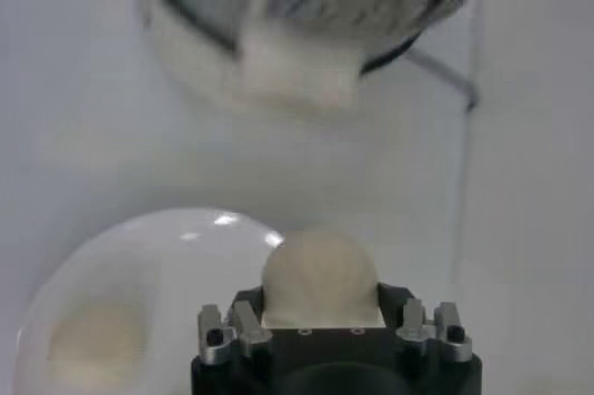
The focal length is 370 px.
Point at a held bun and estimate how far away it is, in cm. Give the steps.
Location: (320, 276)
Edge pixels: (262, 280), (377, 278)
Size in pixels = sqrt((377 - 262)^2 + (280 - 278)^2) = 115 px
Actual size ≈ 7.1 cm
Depth = focal length * actual size / size in pixels = 370 * 7.1 / 115 = 22.8 cm
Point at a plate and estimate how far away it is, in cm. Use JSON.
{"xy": [92, 266], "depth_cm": 34.4}
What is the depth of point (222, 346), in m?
0.15
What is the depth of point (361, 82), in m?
0.46
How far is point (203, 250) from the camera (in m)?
0.38
